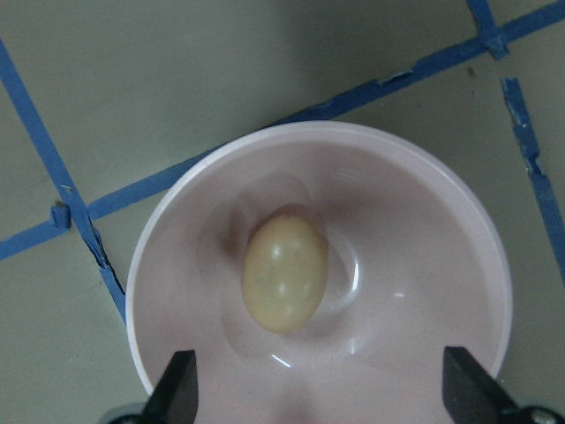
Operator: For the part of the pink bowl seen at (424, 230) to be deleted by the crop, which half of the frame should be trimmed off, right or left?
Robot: Right.
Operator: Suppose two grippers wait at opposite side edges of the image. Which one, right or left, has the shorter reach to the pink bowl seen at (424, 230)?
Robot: Right.
